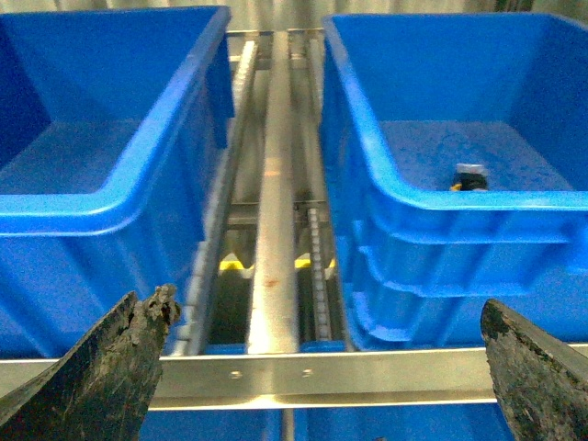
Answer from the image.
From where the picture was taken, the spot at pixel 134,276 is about 9.1 inches away.
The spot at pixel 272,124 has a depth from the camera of 23.0 inches.
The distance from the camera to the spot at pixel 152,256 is 9.9 inches.
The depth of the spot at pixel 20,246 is 8.2 inches.
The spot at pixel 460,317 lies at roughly 10.4 inches from the camera.
